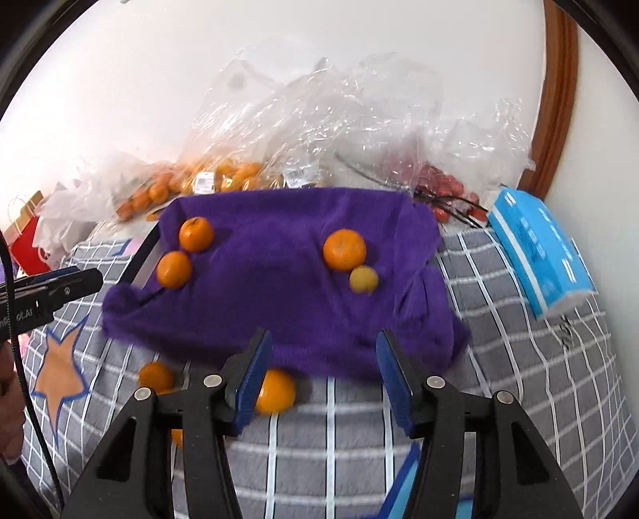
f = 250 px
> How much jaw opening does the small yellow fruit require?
1.1 inches
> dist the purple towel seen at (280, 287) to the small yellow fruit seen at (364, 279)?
3.1 inches
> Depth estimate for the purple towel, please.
9.2 inches
